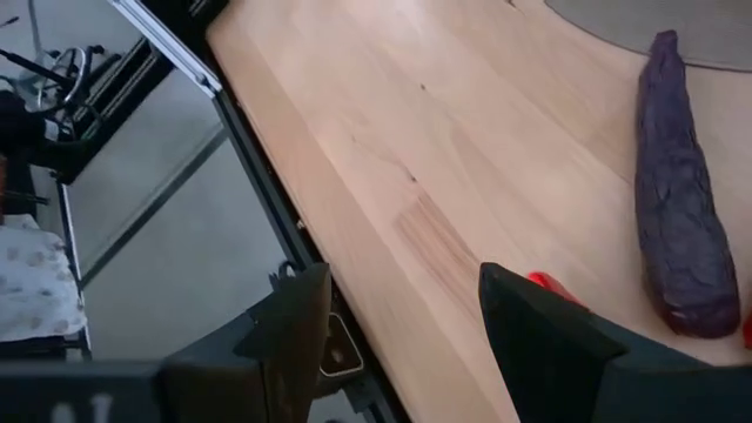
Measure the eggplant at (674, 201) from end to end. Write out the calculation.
True size ≈ 14.9 cm
Endpoints: (647, 62), (702, 338)
Apparent size = √((702 − 647)² + (338 − 62)²) = 281 px
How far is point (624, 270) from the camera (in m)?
0.210
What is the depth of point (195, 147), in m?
1.862
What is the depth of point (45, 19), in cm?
301.5
